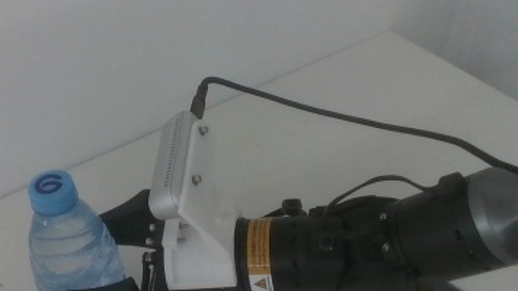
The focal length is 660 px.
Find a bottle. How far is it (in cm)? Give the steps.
Pixel: (72, 243)
Edge pixels: (32, 271), (115, 247)
Apparent span = sqrt((115 - 32)**2 + (271 - 247)**2) = 86 px
Physical span ~ 6.1 cm
Distance from the camera = focal length * physical span / apparent span = 660 * 6.1 / 86 = 46.8 cm
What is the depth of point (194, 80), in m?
0.74
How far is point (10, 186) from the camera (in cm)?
67.8
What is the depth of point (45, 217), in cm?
44.1
